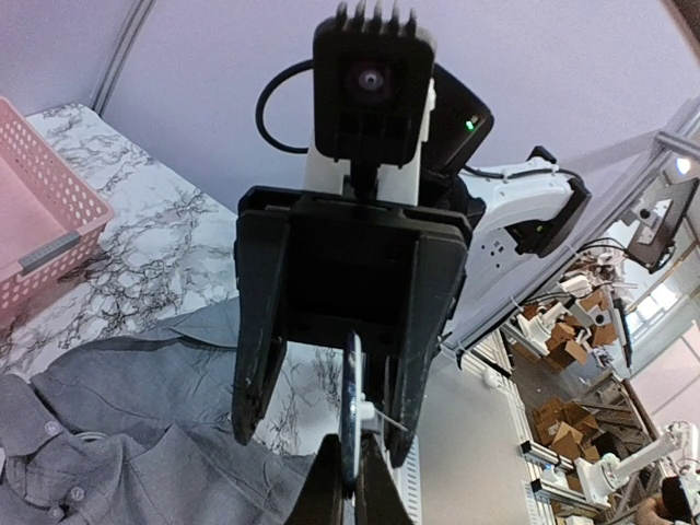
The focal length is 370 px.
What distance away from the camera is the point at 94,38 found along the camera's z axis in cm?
49.9

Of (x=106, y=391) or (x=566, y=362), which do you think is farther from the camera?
(x=566, y=362)

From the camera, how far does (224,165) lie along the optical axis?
0.707 meters

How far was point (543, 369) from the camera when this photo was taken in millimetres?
3651

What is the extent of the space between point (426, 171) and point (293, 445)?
35.0cm

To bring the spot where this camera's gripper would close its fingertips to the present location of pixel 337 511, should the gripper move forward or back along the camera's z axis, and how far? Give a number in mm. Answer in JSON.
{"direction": "back", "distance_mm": 32}

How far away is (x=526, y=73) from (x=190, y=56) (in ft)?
2.078

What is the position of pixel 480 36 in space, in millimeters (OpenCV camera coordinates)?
(236, -389, 552)

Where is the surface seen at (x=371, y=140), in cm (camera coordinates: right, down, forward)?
(0.8, -4.0, 12.5)

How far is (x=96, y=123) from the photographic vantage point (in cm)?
58.1

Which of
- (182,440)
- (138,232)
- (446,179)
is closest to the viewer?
(446,179)

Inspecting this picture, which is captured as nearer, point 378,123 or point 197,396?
point 378,123

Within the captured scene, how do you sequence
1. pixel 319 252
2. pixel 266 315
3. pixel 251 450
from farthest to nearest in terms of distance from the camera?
pixel 251 450 > pixel 319 252 > pixel 266 315

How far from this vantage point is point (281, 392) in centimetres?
45.7

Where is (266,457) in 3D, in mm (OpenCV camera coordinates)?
(-88, 217, 358)

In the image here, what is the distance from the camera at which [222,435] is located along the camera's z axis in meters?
0.342

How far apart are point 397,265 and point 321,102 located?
2.76 inches

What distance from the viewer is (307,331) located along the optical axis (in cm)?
17.0

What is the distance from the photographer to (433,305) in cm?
12.0

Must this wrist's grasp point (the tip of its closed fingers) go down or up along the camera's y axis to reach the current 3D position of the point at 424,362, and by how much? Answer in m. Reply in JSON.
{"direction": "up", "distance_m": 0.021}

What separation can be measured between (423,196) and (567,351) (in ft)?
14.458

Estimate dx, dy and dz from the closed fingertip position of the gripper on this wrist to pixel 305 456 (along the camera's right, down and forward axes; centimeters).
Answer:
(-5.0, 18.6, 30.7)

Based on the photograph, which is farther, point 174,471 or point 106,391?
point 106,391

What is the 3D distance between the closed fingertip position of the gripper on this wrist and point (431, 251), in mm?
74

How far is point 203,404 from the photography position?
0.365 meters

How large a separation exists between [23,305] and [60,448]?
189 mm

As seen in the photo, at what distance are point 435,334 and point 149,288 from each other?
16.75 inches
